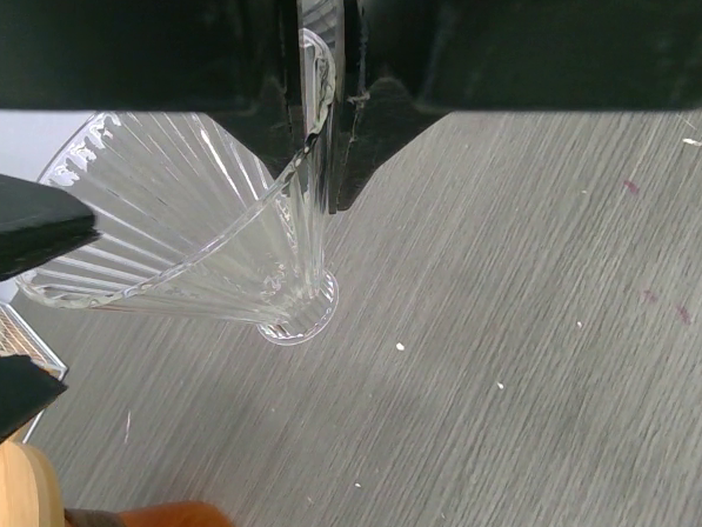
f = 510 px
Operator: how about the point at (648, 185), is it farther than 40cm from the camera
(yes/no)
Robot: no
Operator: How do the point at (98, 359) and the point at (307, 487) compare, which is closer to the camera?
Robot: Of the point at (98, 359) and the point at (307, 487), the shallower in depth is the point at (307, 487).
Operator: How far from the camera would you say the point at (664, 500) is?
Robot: The range from the camera to the point at (664, 500) is 21.9cm.
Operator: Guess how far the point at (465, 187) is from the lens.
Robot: The camera depth at the point at (465, 187) is 33.3cm.
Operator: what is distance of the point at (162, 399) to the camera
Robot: The estimated depth of the point at (162, 399) from the camera is 39.2cm.
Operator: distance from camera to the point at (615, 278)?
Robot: The estimated depth of the point at (615, 278) from the camera is 26.5cm.
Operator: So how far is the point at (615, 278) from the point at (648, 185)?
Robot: A straight line from the point at (615, 278) to the point at (648, 185) would be 5.4cm long.
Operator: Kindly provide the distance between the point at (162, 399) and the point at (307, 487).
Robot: distance from the point at (162, 399) to the point at (307, 487) is roughly 15.5cm
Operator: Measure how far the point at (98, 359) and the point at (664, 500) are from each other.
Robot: The point at (664, 500) lies at a distance from the point at (98, 359) of about 43.5cm.
